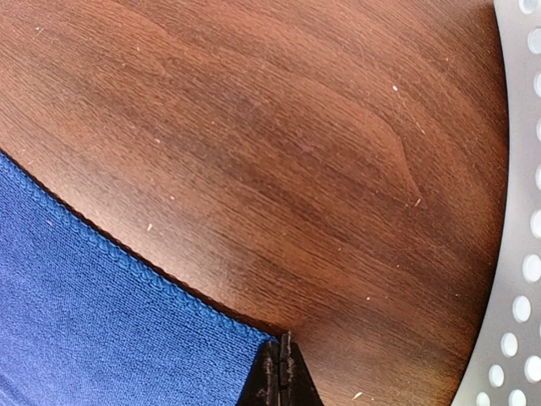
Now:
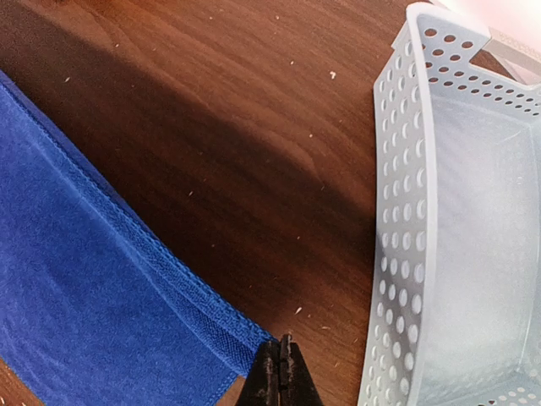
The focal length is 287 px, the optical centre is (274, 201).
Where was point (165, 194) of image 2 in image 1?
[105, 229]
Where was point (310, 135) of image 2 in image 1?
[395, 88]
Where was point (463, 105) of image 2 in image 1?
out of view
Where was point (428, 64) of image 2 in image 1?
out of view
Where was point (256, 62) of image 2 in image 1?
out of view
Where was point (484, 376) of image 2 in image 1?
out of view
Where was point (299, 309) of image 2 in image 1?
[359, 393]
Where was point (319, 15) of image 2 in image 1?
out of view
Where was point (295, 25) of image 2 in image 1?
out of view
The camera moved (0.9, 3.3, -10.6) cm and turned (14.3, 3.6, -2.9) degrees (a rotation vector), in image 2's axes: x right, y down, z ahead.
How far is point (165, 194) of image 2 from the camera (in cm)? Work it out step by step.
Same point in image 1: (105, 229)
Lens distortion: too large to triangulate
Depth ≈ 18.6 cm
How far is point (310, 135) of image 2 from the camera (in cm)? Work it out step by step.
Same point in image 1: (395, 88)
Lens distortion: too large to triangulate
Depth ≈ 19.5 cm
